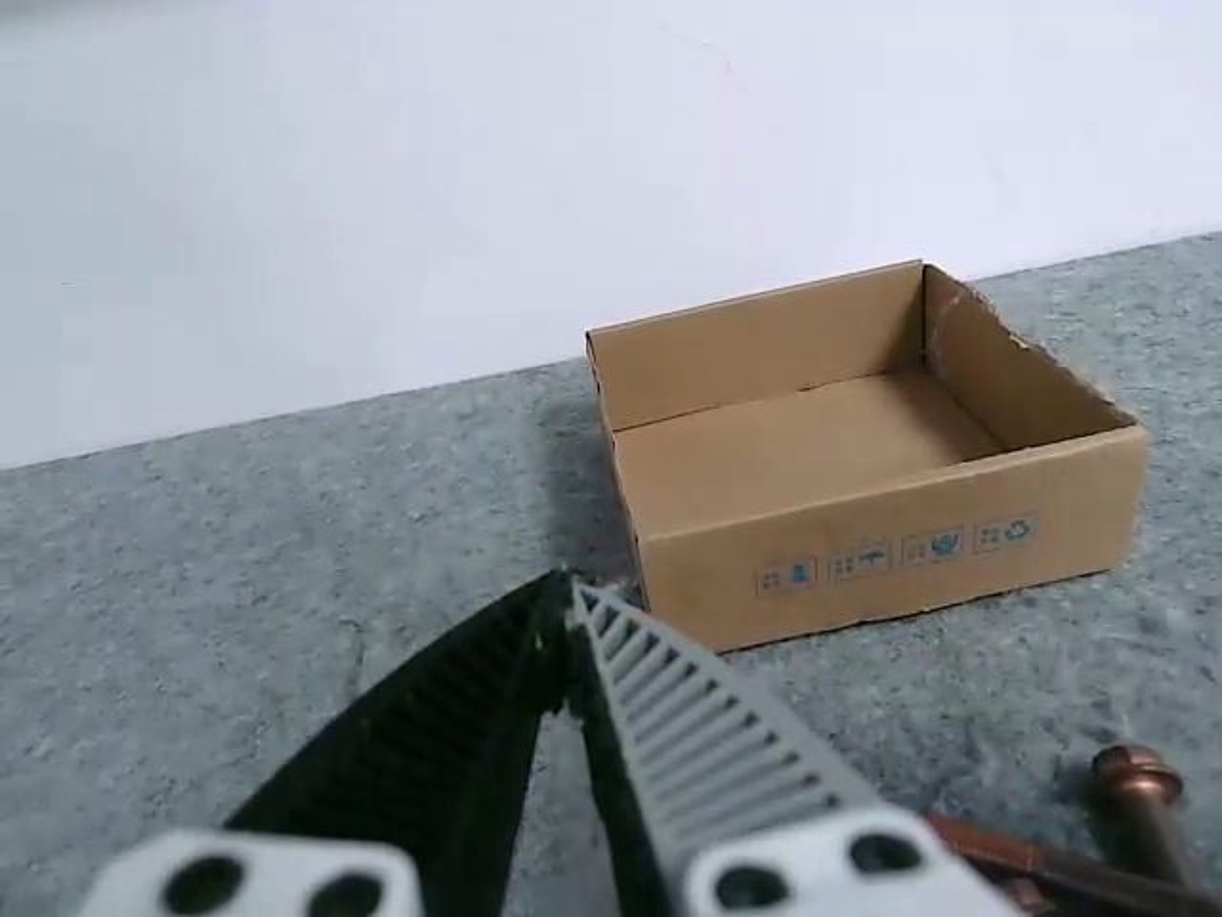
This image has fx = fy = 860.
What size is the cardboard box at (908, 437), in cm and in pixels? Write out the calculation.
Real size ~ 17.3 cm
Edge pixels: (623, 500), (1100, 395)
Apparent size = sqrt((1100 - 623)**2 + (500 - 395)**2) = 488 px
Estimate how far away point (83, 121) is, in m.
0.387
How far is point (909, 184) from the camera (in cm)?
43.6
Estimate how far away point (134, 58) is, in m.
0.377
